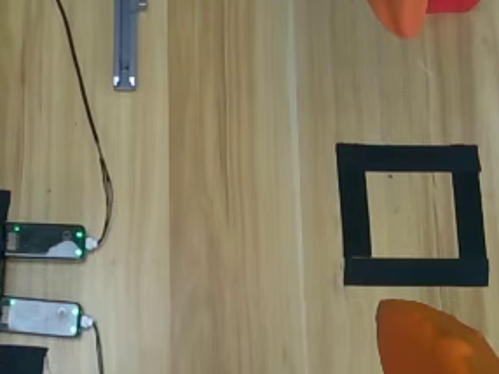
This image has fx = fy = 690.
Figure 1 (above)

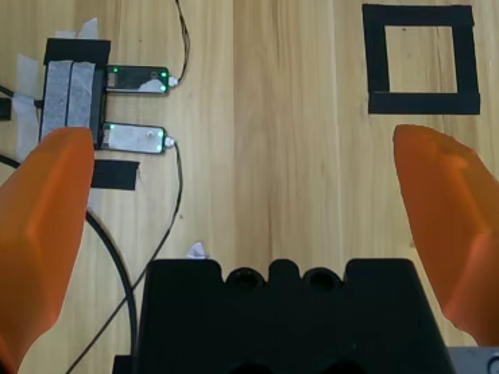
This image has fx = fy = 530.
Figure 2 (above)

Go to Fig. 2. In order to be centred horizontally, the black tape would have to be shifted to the left.
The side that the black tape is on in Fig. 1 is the right.
